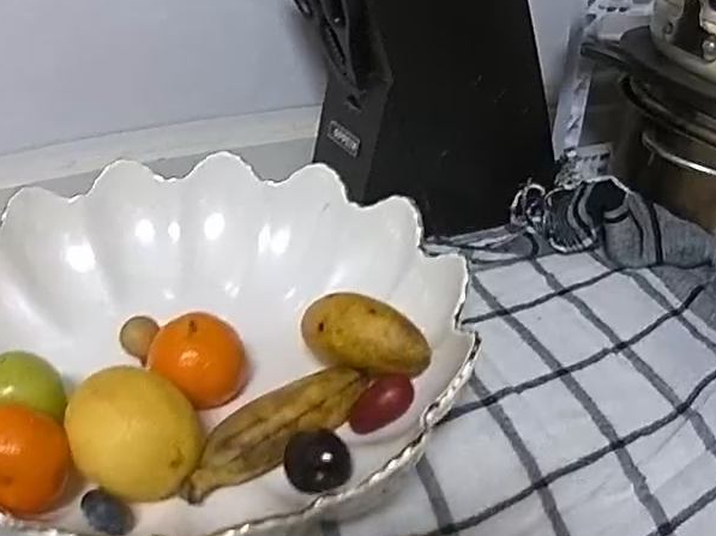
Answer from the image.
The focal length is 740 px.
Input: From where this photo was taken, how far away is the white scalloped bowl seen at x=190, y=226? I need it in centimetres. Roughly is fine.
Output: Estimated at 43 cm.
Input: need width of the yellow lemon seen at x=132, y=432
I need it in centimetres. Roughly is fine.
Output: Roughly 6 cm.
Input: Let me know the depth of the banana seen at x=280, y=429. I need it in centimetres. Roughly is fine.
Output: The depth is 31 cm.
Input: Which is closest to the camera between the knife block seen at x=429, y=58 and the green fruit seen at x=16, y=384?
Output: Closer: the green fruit
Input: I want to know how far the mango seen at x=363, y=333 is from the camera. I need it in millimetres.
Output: Roughly 325 mm from the viewpoint.
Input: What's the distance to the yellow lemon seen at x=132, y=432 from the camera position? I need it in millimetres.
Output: Estimated at 282 mm.
